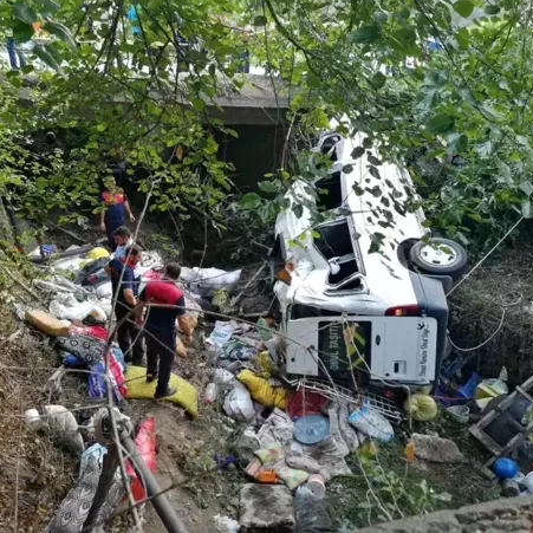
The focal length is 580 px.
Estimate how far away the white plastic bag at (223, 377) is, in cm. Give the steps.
Edge pixels: (212, 377), (235, 377)
True size: about 24.7 cm
Size in pixels = 235 - 212 = 23 px
Distance from the camera = focal length * true size / size in pixels = 580 * 24.7 / 23 = 622.9 cm
